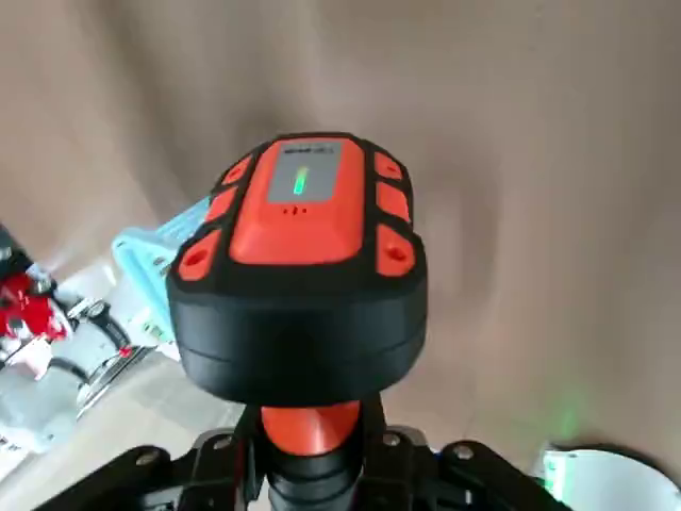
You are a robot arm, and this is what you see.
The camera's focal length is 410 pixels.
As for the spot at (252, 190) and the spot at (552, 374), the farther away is the spot at (552, 374).
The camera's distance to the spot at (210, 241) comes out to 11.2cm.
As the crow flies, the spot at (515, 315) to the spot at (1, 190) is 128.1cm.
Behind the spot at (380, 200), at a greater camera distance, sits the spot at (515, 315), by 38.5cm.
